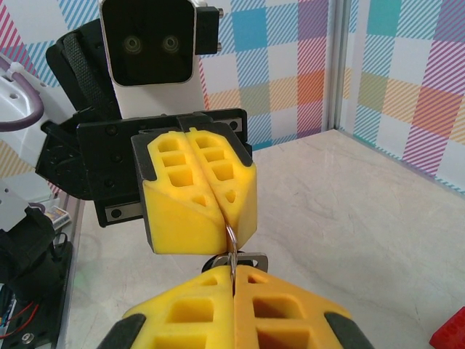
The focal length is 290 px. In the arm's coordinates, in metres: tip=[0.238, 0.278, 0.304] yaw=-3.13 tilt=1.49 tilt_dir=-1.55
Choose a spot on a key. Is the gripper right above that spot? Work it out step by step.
Key: pixel (230, 238)
Where the gripper would land: below the image
Offset right in the image: about 0.000 m
Offset up in the image: about 0.015 m
Image right, in the arm's axes = (cos(yaw), sin(yaw)) = (cos(-3.13), sin(-3.13)) = (-1.000, -0.012)
Image up, in the arm's axes = (-sin(yaw), cos(yaw)) = (0.012, -1.000)
Move = offset right * image right + offset up * image up = 0.000 * (-1.000, -0.012) + 0.015 * (0.012, -1.000) = (0.000, -0.015) m
New position = tip + move = (0.238, 0.278) + (0.000, -0.015) = (0.238, 0.263) m
Distance to move = sqrt(0.000^2 + (-0.015)^2) = 0.015 m
Lined up (within 0.02 m)? 0.015 < 0.02, so yes
